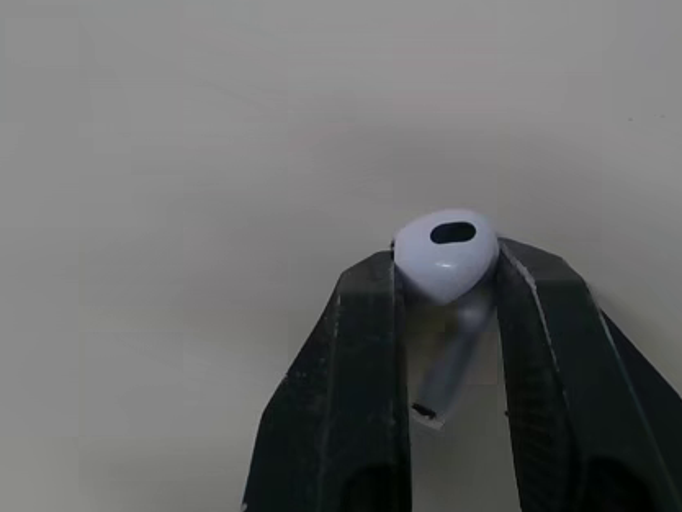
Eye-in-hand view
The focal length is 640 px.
lens-to-spot at (427, 431) distance: 101 mm
the spot at (663, 401) distance to camera: 63 mm
the spot at (262, 476) → the spot at (663, 401) length: 41 mm
